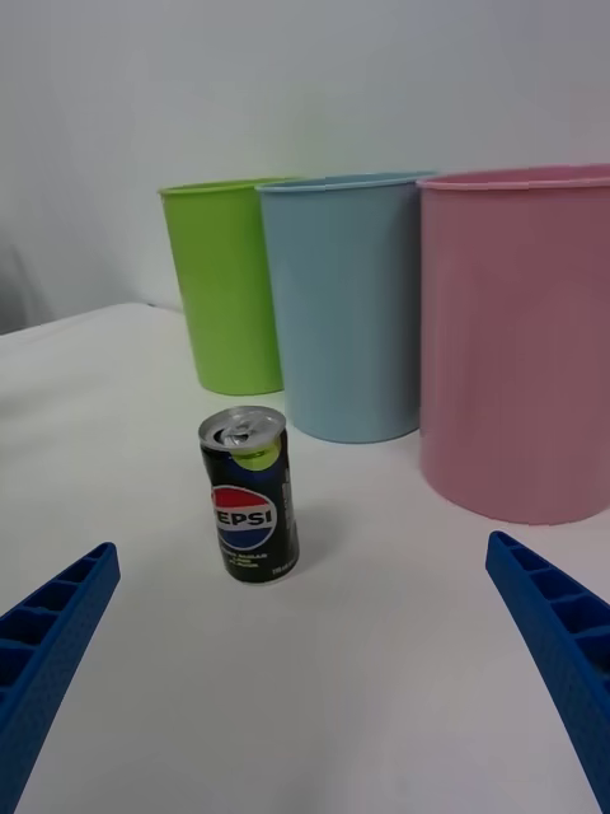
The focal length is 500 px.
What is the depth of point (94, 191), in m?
0.98
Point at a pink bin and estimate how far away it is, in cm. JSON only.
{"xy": [515, 321], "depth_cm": 29.0}
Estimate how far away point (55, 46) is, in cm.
87.6
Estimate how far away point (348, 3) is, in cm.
47.4
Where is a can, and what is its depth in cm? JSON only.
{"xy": [247, 462], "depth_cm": 27.6}
